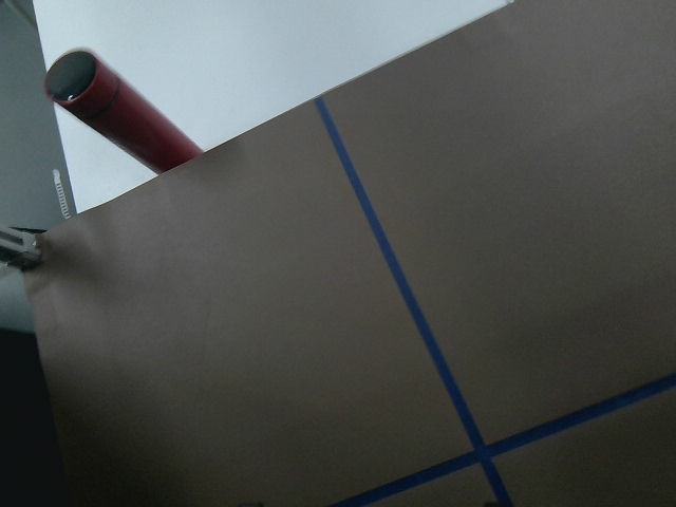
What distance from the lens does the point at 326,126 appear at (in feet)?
1.712

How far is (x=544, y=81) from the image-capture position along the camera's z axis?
47.9 cm

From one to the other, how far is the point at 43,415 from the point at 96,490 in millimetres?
98

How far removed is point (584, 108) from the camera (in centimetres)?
46.2

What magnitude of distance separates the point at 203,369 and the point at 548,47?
467 mm

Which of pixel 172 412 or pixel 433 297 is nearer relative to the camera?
pixel 433 297

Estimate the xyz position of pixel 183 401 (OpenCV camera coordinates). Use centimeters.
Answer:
(-15.1, 14.1, 47.7)

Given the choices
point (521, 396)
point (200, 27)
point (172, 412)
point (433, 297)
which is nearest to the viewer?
point (521, 396)

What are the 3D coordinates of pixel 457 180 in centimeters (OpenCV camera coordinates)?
(11.5, -7.3, 47.2)

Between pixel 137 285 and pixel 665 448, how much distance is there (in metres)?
0.502

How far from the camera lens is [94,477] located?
1.568 feet

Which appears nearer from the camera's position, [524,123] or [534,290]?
[534,290]

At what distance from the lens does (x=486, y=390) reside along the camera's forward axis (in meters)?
0.417

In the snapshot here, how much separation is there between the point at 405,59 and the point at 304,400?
14.29 inches

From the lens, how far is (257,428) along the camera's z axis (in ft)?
1.489

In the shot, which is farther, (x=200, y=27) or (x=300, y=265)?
(x=200, y=27)

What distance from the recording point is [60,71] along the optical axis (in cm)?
47.3

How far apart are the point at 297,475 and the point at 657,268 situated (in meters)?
0.356

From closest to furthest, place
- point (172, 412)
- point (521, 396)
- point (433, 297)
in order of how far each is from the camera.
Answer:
point (521, 396), point (433, 297), point (172, 412)

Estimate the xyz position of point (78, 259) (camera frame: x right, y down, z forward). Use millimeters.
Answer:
(-291, 3, 550)

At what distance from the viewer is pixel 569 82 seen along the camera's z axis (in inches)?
18.60

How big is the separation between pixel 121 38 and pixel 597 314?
72.6 cm

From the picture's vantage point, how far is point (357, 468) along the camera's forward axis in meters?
0.424
